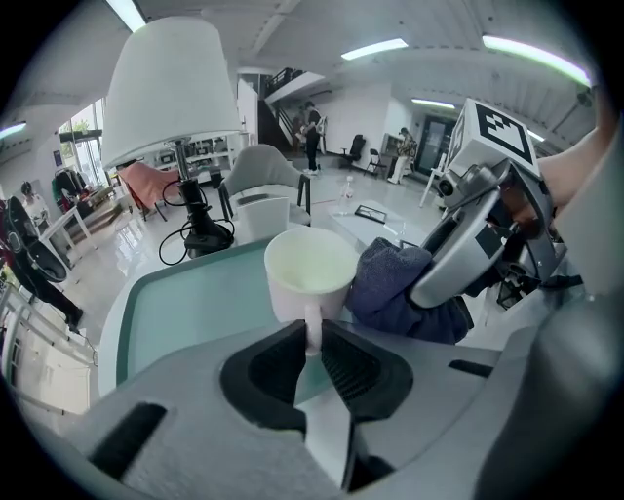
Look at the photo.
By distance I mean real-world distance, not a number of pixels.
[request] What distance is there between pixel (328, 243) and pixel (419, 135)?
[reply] 625.9 cm.
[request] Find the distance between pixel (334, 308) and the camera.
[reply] 11.8 cm.
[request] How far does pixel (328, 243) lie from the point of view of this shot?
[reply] 14.9 cm.
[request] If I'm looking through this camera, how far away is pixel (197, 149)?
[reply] 206.5 cm.
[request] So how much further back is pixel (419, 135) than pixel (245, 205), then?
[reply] 333.5 cm.
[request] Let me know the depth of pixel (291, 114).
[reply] 397.9 cm.
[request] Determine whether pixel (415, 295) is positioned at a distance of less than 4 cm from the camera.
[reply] Nope.
